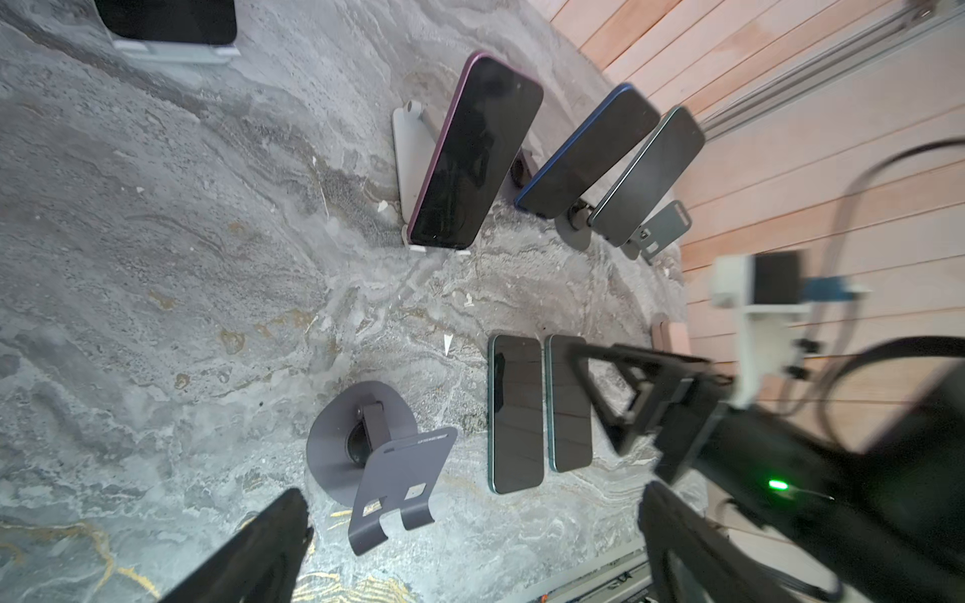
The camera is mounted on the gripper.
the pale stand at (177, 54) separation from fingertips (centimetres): 31.8
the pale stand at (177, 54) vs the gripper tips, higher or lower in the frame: higher
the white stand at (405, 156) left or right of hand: left
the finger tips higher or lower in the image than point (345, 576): higher
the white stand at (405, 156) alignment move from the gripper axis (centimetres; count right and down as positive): [-6.0, -6.7]
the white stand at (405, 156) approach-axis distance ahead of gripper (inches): 11.4
